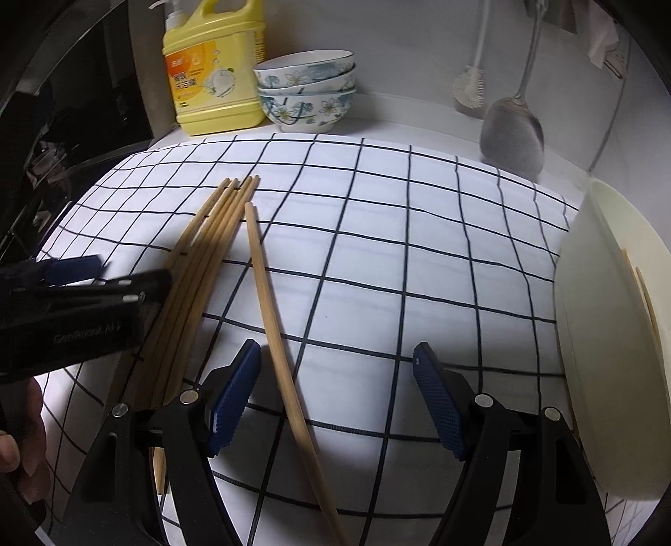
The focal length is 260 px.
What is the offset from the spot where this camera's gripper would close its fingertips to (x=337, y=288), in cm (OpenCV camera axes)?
(0.0, -3.5, 1.4)

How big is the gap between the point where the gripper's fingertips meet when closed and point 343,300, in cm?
3.0

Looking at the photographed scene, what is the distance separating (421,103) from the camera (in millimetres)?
279

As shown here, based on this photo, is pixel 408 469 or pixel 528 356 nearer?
pixel 408 469

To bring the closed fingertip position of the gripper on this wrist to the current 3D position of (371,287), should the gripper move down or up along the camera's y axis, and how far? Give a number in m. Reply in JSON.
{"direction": "up", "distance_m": 0.036}

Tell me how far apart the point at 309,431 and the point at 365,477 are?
0.107 feet

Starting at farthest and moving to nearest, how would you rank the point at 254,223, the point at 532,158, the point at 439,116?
the point at 439,116 → the point at 532,158 → the point at 254,223

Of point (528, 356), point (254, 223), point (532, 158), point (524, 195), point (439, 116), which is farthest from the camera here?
point (439, 116)

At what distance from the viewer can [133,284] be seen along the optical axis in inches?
4.03

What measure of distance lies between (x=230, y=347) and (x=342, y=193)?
5.51 inches

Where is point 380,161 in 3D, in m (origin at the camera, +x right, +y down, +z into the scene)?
(0.040, -0.112, 0.212)

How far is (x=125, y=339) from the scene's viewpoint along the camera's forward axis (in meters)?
0.08

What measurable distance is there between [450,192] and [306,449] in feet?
0.70

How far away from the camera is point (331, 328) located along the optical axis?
12.9 centimetres

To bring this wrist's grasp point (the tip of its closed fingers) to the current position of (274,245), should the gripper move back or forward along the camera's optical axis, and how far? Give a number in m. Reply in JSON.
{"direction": "forward", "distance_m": 0.031}

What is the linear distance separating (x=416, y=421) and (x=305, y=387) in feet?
0.18

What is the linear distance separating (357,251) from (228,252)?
3.29 inches

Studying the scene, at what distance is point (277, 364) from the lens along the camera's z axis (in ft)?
0.38

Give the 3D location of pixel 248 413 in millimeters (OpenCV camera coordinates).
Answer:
(-40, 58, 103)

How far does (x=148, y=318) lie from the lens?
125 mm

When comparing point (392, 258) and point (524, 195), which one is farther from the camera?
point (524, 195)

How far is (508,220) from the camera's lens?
0.19 m

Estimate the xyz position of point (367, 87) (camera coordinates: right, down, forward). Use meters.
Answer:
(0.043, -0.276, 0.279)

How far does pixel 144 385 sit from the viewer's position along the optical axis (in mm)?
101

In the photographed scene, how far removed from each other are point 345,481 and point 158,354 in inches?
4.43

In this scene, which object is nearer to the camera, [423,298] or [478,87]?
[423,298]

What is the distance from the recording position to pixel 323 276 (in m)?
0.15
